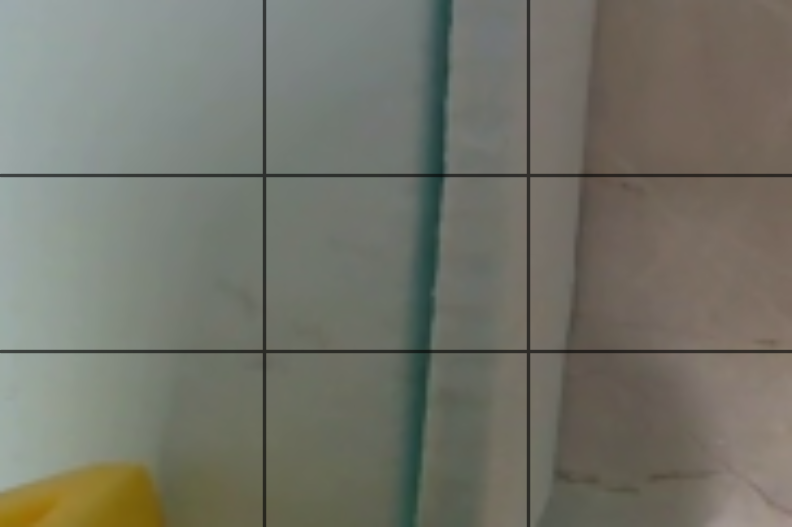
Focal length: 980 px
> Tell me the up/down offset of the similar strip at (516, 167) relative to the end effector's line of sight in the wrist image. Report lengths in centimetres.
Up by 3.4 centimeters
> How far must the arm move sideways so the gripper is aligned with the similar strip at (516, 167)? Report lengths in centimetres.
Right by 0.3 centimeters
